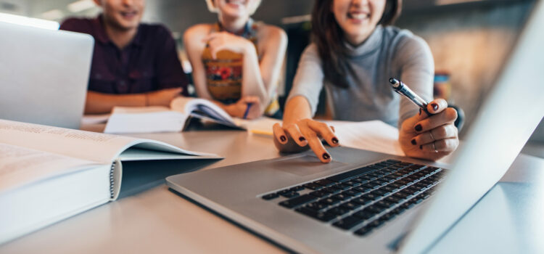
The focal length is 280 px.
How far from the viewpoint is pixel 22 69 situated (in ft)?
1.82

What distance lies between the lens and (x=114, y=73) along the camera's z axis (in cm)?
134

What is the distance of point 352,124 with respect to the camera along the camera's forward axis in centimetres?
77

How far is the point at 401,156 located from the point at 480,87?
12.0 feet

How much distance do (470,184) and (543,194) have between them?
0.24m

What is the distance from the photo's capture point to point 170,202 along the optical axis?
1.01 feet

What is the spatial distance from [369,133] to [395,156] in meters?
0.20

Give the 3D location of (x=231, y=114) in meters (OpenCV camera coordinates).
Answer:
(-0.17, -0.05, 1.15)

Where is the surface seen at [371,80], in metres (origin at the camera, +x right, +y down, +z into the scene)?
(0.38, -0.18, 1.09)

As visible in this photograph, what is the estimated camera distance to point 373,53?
3.48 feet

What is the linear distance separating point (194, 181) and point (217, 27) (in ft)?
4.20

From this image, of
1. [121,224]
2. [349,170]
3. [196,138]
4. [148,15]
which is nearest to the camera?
[121,224]

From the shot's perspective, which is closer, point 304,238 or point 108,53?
point 304,238

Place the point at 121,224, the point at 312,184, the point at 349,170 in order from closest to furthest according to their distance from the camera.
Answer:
the point at 121,224 < the point at 312,184 < the point at 349,170

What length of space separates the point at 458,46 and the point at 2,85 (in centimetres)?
409

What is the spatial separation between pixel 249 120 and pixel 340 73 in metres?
0.39

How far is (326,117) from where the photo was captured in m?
3.11

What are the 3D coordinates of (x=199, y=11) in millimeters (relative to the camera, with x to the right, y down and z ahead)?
(-1170, -1846, 4527)

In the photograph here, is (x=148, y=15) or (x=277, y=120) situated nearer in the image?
(x=277, y=120)

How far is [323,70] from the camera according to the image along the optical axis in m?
1.07

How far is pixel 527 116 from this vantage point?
0.23 metres

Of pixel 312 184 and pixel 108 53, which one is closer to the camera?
pixel 312 184

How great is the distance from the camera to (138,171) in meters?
0.41
